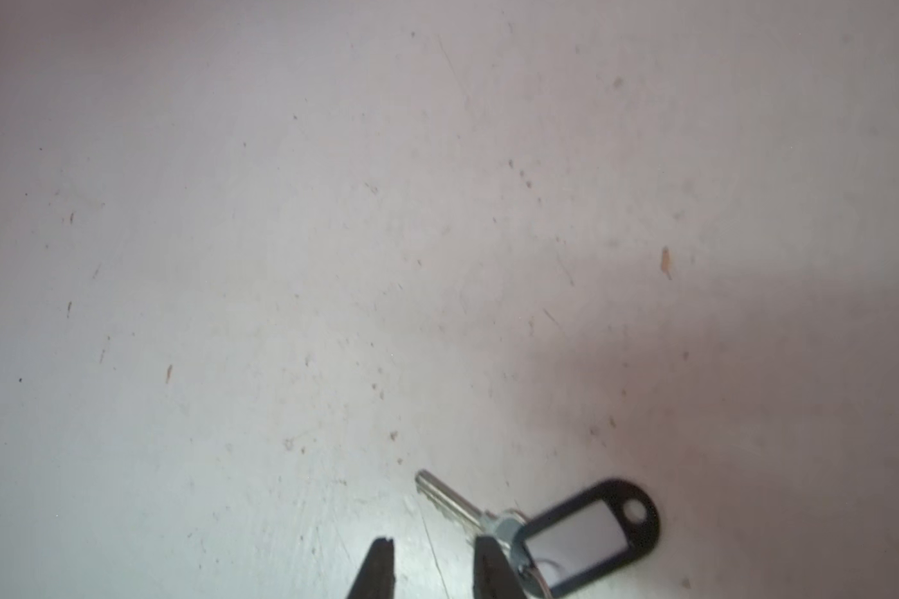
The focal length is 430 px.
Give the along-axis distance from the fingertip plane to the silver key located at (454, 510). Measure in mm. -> 49 millimetres
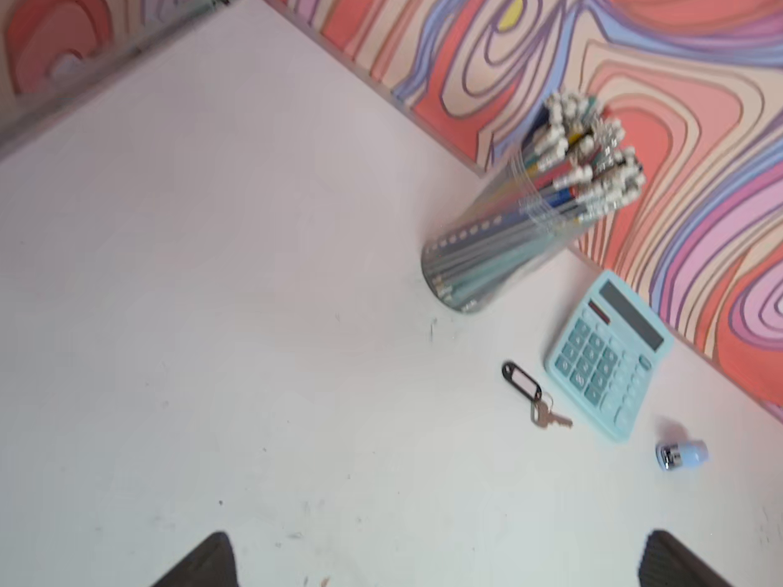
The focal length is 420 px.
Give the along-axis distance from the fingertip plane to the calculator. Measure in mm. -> 344 millimetres
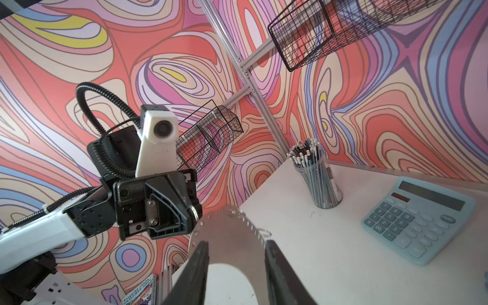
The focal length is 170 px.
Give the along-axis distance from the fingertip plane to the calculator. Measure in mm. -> 192 millimetres
